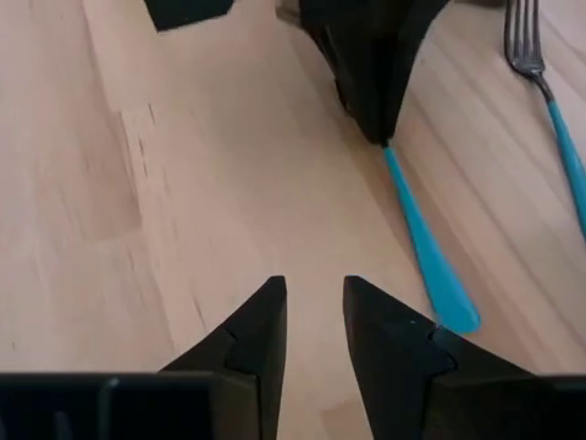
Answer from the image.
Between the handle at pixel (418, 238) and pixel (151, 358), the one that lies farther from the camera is the handle at pixel (418, 238).
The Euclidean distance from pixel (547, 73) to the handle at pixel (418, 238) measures 145 mm.
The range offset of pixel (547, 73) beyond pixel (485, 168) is 32 mm.
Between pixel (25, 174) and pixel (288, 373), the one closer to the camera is pixel (288, 373).
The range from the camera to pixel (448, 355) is 65 mm.
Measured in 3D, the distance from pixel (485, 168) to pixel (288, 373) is 144 mm.
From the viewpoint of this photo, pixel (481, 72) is 238 mm away.
